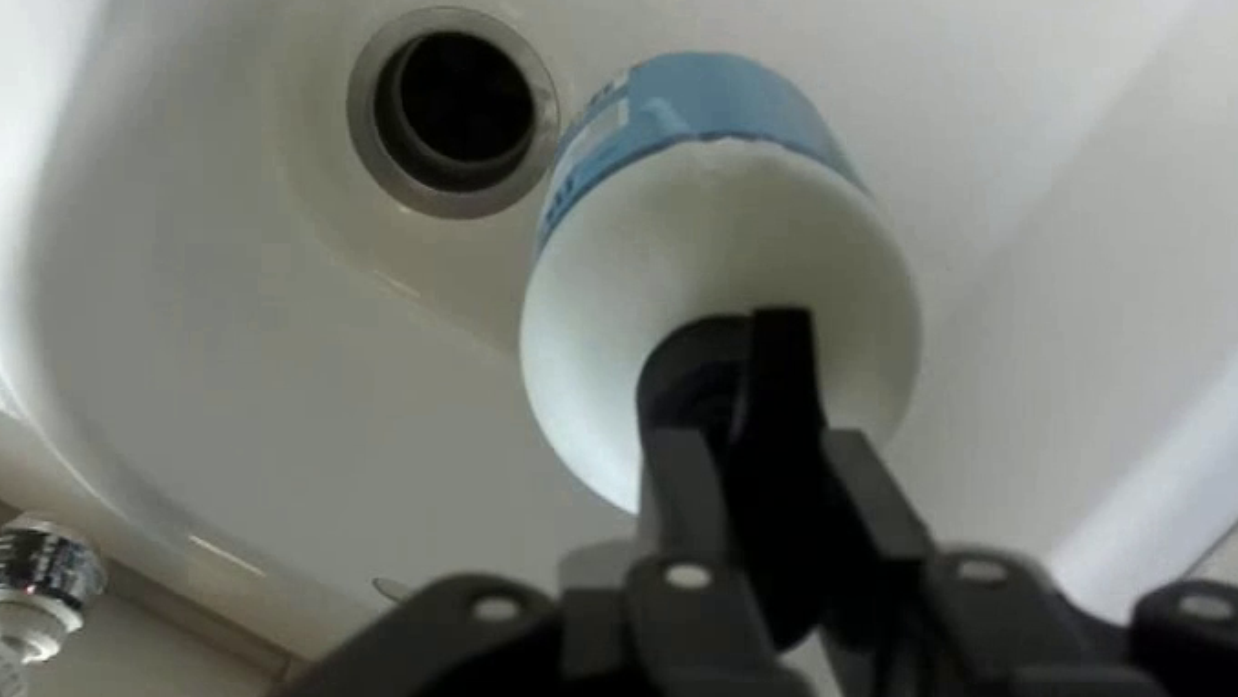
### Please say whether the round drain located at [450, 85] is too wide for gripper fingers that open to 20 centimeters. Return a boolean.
false

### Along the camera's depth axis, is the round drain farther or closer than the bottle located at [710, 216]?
farther

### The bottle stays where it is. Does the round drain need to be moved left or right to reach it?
right

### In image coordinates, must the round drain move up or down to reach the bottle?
down

